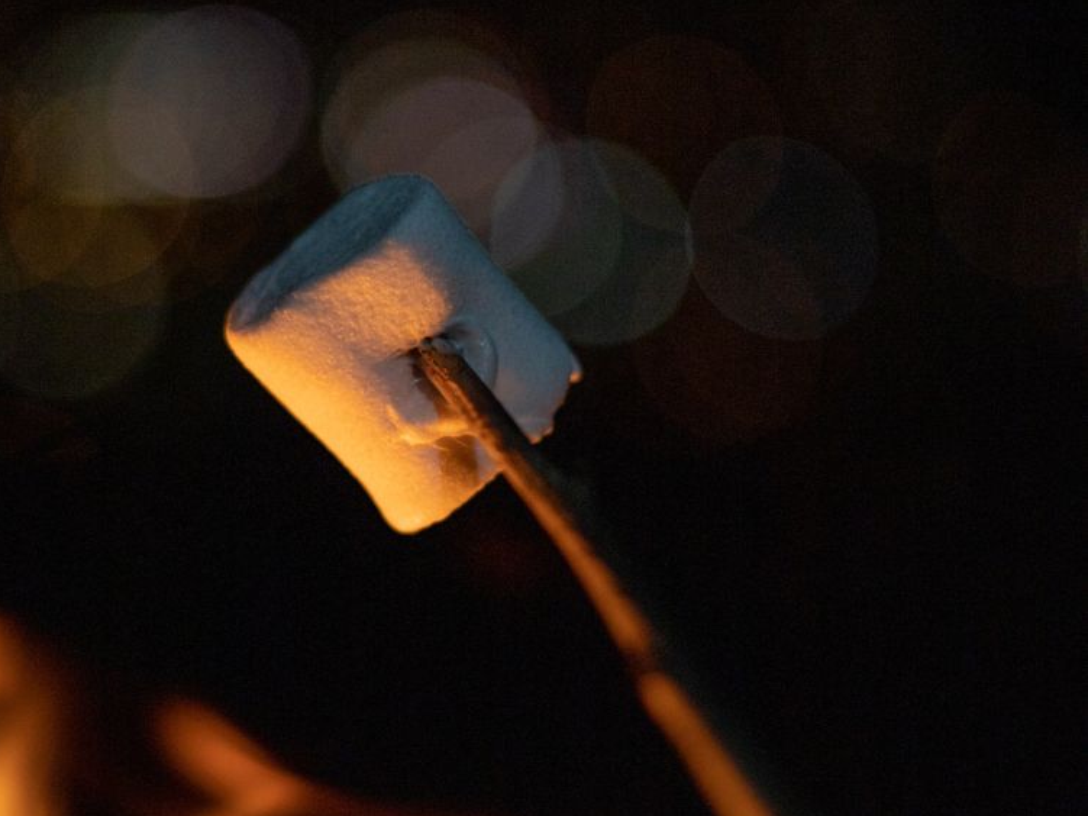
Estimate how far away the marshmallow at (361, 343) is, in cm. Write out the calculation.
Opposite edges: (295, 239), (497, 477)
Real size ~ 3.5 cm
Apparent size = sqrt((497 - 295)**2 + (477 - 239)**2) = 312 px
Focal length ~ 2790 px
Distance = focal length * real size / apparent size = 2790 * 3.5 / 312 = 31.3 cm
